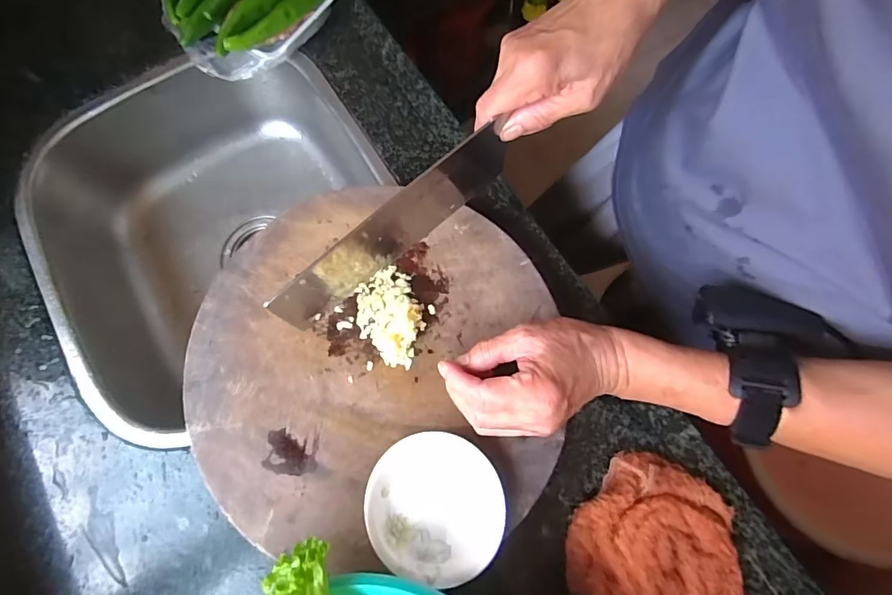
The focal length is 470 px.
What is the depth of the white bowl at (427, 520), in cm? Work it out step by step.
Endpoints: (436, 430), (436, 589)
Physical span ~ 11.5 cm
Span in the image = 589 - 430 = 159 px
Depth = focal length * physical span / span in the image = 470 * 11.5 / 159 = 34.0 cm
